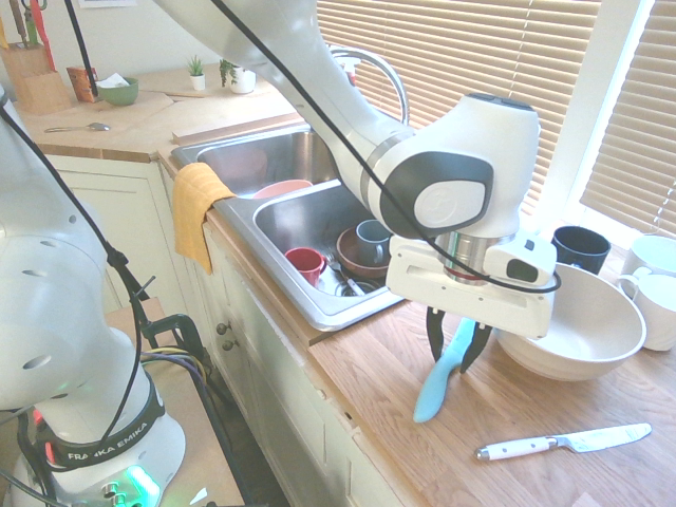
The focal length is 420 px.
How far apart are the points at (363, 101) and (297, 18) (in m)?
0.164
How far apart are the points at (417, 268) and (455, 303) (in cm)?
6.1
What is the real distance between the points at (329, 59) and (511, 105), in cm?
17.2
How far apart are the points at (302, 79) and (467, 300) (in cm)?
30.4
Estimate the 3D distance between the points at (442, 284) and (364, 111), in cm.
21.9
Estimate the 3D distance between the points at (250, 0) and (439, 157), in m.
0.188
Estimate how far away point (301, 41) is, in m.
0.342
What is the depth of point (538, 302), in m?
0.443
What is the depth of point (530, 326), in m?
0.463
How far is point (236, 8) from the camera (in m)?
0.254
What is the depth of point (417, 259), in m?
0.503
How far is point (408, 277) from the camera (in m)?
0.522
